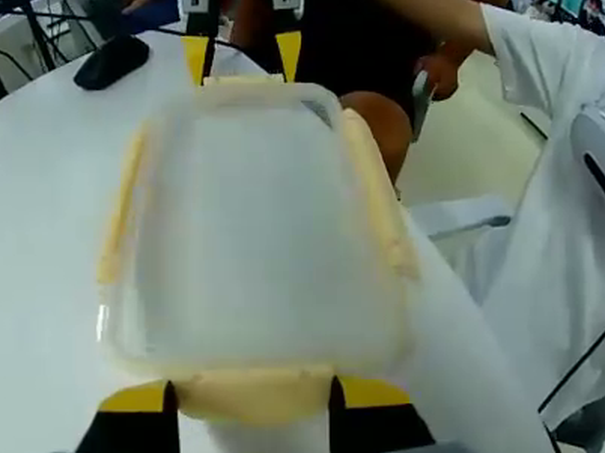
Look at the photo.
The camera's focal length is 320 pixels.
| farther object (point (x=334, y=404) | point (x=361, y=307)) | Point (x=361, y=307) |
| camera-nearest of point (x=480, y=170) and point (x=390, y=337) | Point (x=390, y=337) |
| point (x=38, y=438)-point (x=507, y=215) closer to camera | Point (x=38, y=438) |
| measured depth of point (x=459, y=360) | 150 mm |
| point (x=507, y=215) to point (x=361, y=307) straight line | 474 mm |
